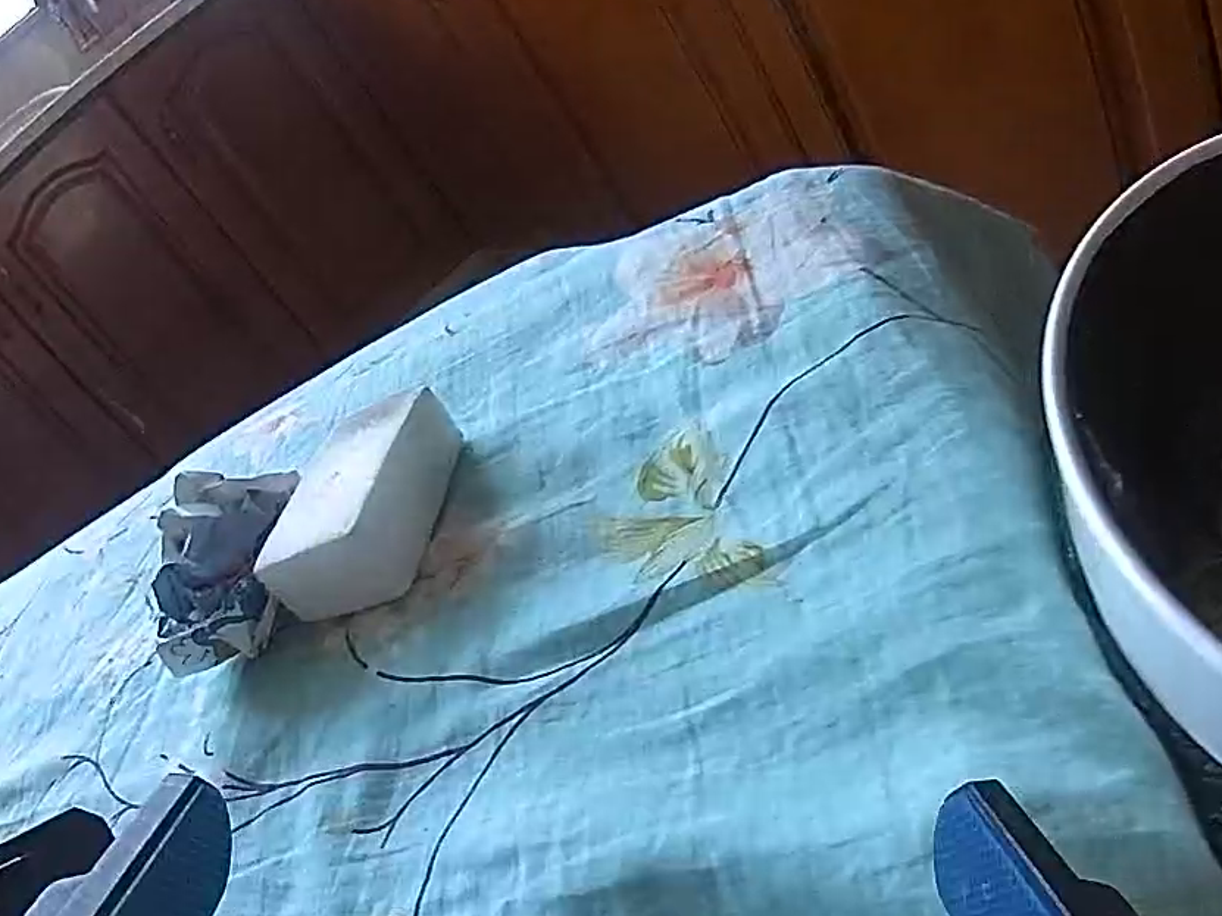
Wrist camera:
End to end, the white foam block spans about 3 in.
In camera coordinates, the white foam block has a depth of 10 in.
